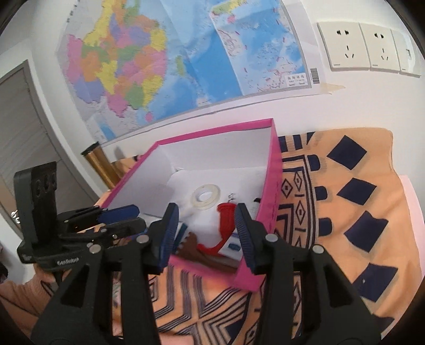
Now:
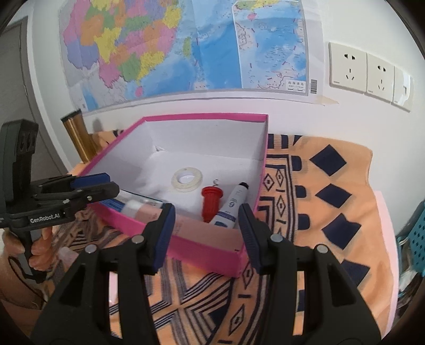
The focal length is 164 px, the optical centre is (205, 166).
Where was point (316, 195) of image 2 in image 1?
[338, 194]
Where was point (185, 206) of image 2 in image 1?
[205, 224]
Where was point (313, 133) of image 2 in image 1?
[325, 126]
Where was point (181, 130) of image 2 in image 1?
[194, 149]
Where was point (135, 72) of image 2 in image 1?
[140, 100]
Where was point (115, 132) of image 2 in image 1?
[135, 158]
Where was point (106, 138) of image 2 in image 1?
[128, 164]
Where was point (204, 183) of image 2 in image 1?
[222, 198]
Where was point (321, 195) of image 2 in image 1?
[344, 193]
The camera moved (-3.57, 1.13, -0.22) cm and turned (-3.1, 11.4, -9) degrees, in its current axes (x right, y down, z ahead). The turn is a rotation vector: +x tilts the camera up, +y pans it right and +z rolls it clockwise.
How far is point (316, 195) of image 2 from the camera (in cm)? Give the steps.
Match in image 1: (338, 194)
Lens distortion: too large to triangulate
Depth by eye: about 24.3 cm
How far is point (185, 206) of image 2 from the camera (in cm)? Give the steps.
Match in image 1: (205, 224)
Lens distortion: small
Corrected for the turn = (205, 224) rotated by (3.1, -11.4, 9) degrees = (164, 212)
Disparity in x = 164 - 185 = -21 px
Pixels from centre = 164 - 205 = -41 px
Depth = (focal length * move right - pixels from centre * move ahead) / disparity = (164 * (-3.57) - (-41) * (-0.22)) / (-21) = (-585.48 - 9.02) / (-21) = -594.5 / (-21) = 28.3 cm
